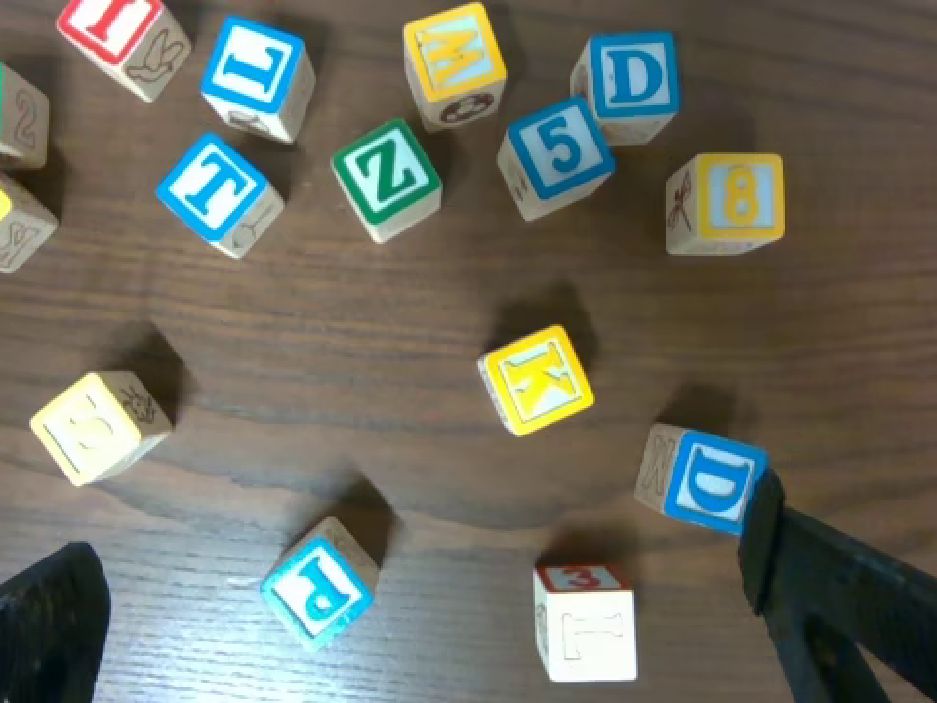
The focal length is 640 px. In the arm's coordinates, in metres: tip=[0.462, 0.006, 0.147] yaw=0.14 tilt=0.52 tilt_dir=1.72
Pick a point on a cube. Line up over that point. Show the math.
Cube: at (557, 163)
Going straight down, the gripper lands at: (412, 473)
Gap right in the image ≈ 0.050 m
Gap up in the image ≈ 0.111 m
Image right, in the arm's axes = (cos(yaw), sin(yaw)) = (cos(0.14), sin(0.14)) = (0.990, 0.140)
Image up, in the arm's axes = (-sin(yaw), cos(yaw)) = (-0.140, 0.990)
Move = gap right * image right + gap up * image up = 0.050 * (0.990, 0.140) + 0.111 * (-0.140, 0.990) = (0.034, 0.117) m
New position = tip + move = (0.462, 0.006) + (0.034, 0.117) = (0.496, 0.123) m
Length of the move = sqrt(0.034^2 + 0.117^2) = 0.122 m
Lined up to begin with (within 0.02 m)? 0.122 >= 0.02, so no
